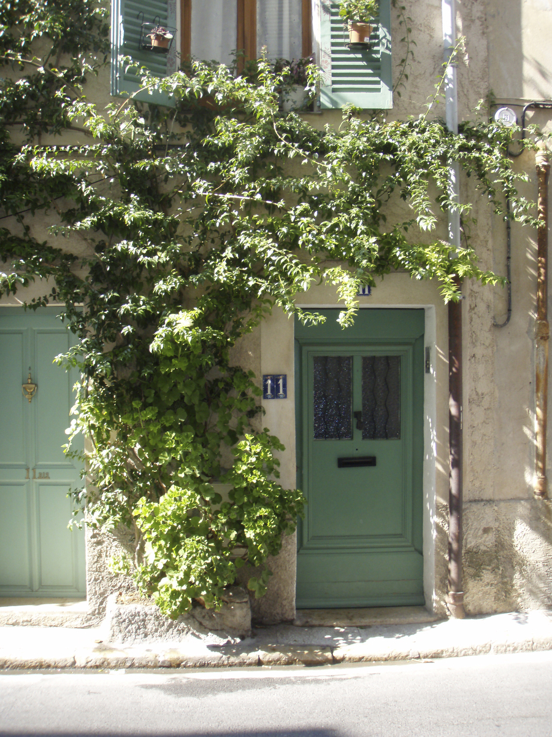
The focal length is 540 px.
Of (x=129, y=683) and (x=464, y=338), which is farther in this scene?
(x=464, y=338)

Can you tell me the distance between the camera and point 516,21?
4379 mm

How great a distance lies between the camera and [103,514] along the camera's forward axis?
3.86 metres

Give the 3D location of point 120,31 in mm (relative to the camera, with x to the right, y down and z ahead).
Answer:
(-1154, -2502, 4043)

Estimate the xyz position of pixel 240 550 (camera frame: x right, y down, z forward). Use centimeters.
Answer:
(-27, 139, 416)

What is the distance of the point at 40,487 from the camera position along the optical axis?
4340 mm

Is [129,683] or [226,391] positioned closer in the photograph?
[129,683]

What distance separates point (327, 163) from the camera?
4168 mm

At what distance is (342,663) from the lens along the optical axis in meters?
3.79

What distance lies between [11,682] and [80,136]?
3.87 meters

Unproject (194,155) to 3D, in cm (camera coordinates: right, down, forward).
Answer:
(-61, -160, 409)

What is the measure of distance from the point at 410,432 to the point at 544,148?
2.52 meters

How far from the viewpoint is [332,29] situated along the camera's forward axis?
425cm

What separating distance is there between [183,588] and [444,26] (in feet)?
15.1

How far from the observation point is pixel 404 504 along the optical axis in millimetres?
4566

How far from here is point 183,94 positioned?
3959mm

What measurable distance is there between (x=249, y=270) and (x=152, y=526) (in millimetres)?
1890

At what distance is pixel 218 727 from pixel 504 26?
5378 millimetres

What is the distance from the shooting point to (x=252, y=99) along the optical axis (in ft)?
12.9

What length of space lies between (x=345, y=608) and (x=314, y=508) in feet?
2.81

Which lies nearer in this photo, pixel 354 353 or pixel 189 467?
pixel 189 467
